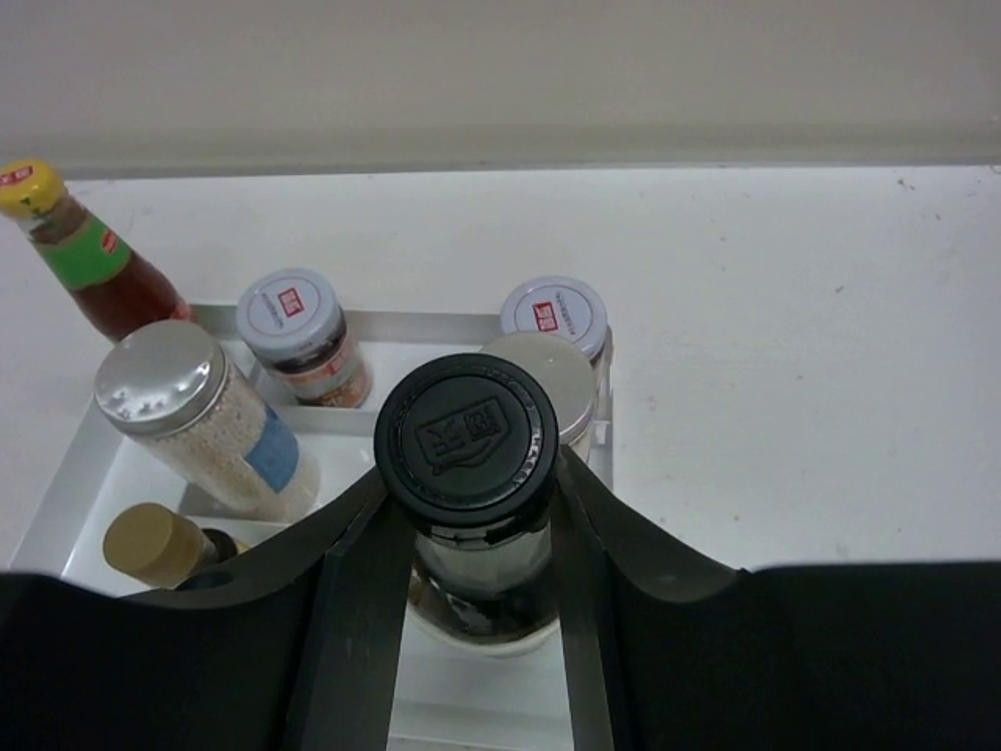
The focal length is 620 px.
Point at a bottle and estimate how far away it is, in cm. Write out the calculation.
Position in the image: (113, 282)
Opposite edges: (59, 280), (110, 229)
Size in the image = sqrt((110 - 59)^2 + (280 - 229)^2) = 72 px
Real size ≈ 4.0 cm
Distance = focal length * real size / size in the image = 620 * 4.0 / 72 = 34.4 cm
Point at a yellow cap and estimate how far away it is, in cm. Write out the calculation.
Position in the image: (33, 186)
Opposite edges: (32, 160), (32, 216)
Size in the image = 216 - 160 = 56 px
Real size ≈ 3.0 cm
Distance = focal length * real size / size in the image = 620 * 3.0 / 56 = 33.2 cm
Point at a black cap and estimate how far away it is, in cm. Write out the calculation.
Position in the image: (466, 434)
Opposite edges: (376, 441), (557, 441)
Size in the image = 557 - 376 = 181 px
Real size ≈ 3.0 cm
Distance = focal length * real size / size in the image = 620 * 3.0 / 181 = 10.3 cm
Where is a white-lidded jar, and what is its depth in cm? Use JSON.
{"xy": [168, 387], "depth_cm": 27.8}
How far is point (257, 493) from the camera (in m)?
0.352
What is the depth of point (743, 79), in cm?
50.8
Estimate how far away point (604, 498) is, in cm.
10.5
